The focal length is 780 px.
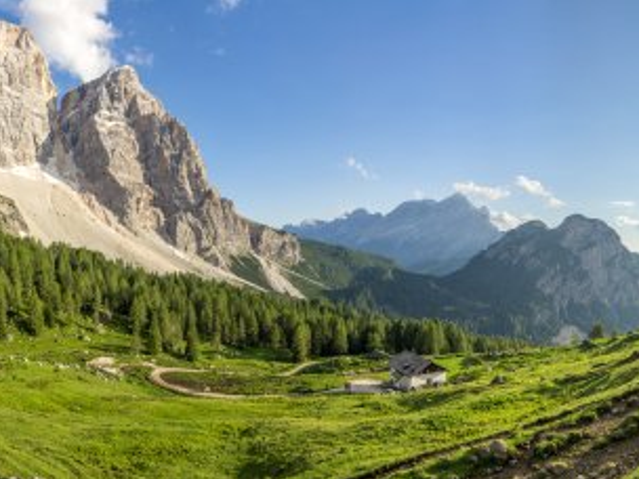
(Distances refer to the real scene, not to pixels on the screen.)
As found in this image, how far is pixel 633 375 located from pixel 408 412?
21592mm

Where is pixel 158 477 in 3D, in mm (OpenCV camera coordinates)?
(-10066, 14369, 46355)

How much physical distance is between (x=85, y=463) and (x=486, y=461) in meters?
22.4

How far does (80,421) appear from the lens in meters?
60.6

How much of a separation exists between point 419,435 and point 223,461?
49.0ft

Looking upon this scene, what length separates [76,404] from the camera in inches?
2830

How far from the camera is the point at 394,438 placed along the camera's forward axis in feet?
199

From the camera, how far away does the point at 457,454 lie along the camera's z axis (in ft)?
155

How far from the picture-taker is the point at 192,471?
163ft

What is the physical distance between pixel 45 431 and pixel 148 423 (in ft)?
50.0

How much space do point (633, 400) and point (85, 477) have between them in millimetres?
37400

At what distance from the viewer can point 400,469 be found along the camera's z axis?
4705 cm

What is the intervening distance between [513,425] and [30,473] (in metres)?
36.7

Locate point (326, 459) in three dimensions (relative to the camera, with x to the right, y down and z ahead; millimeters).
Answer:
(-429, 14053, 52481)

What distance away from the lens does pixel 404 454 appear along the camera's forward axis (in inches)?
2041

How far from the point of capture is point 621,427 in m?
50.8

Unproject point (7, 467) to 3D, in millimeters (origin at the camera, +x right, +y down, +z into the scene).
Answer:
(-15239, 11154, 35417)

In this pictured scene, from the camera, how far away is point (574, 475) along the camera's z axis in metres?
43.9
